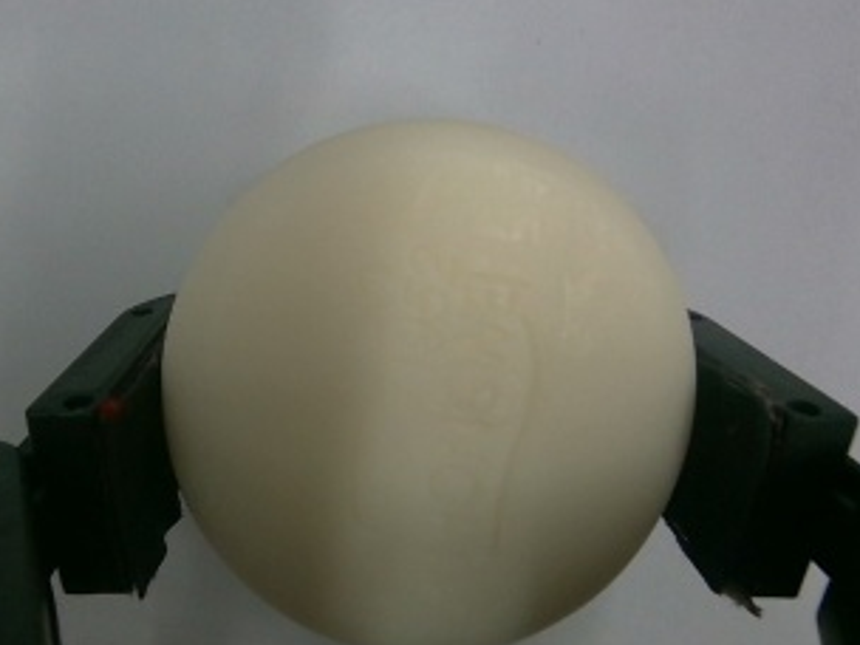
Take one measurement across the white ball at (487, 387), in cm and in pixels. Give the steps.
True size ~ 6.4 cm
Endpoints: (165, 387), (691, 387)
Apparent size = 691 - 165 = 526 px
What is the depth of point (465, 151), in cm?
6.9
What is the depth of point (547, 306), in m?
0.07
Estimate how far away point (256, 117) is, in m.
0.10
